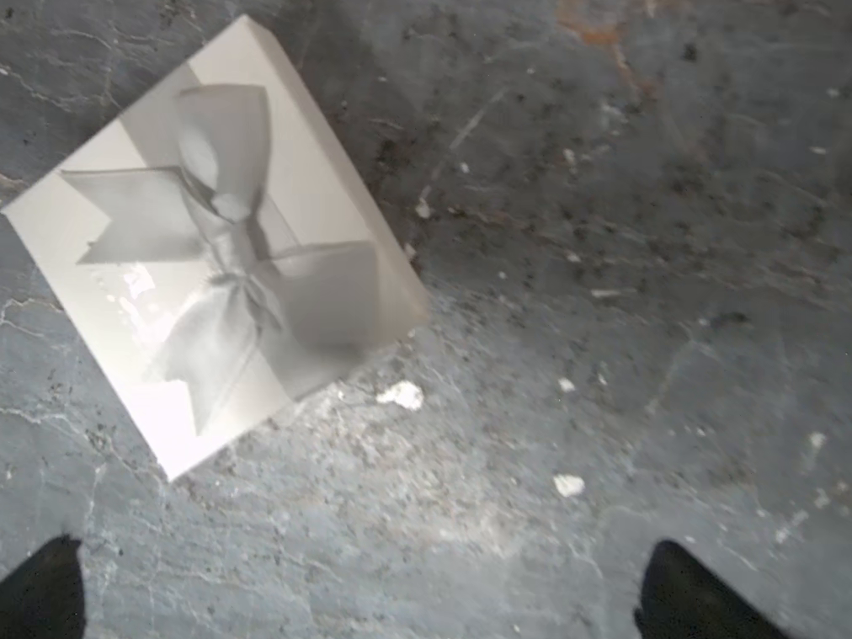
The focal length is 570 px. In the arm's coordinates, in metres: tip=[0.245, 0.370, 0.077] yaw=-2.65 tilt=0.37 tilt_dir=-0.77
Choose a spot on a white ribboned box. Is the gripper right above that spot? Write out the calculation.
White ribboned box: pixel (123, 301)
Where the gripper would land: (402, 407)
Gap right in the picture ≈ -0.061 m
Gap up in the picture ≈ 0.034 m
Picture right, in the arm's axes = (cos(yaw), sin(yaw)) = (cos(-2.65), sin(-2.65)) = (-0.882, -0.472)
Picture up, in the arm's axes = (-sin(yaw), cos(yaw)) = (0.472, -0.882)
Move = gap right × picture right + gap up × picture up = -0.061 × (-0.882, -0.472) + 0.034 × (0.472, -0.882) = (0.070, -0.001) m
Goal = tip + move = (0.245, 0.370) + (0.070, -0.001) = (0.315, 0.369) m
Length of the move = √(0.070² + (-0.001)²) = 0.070 m
Lined up (within 0.02 m)? 0.070 ≥ 0.02, so no
